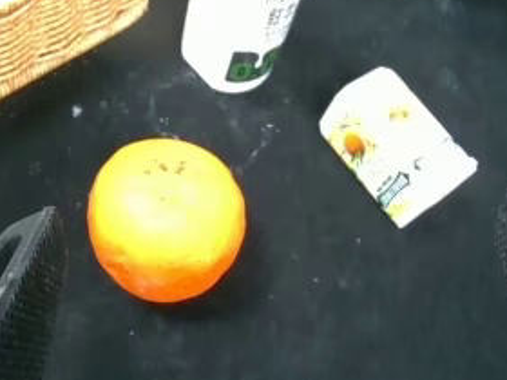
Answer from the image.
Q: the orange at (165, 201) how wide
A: 2.6 inches
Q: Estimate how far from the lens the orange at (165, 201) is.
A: 9.5 inches
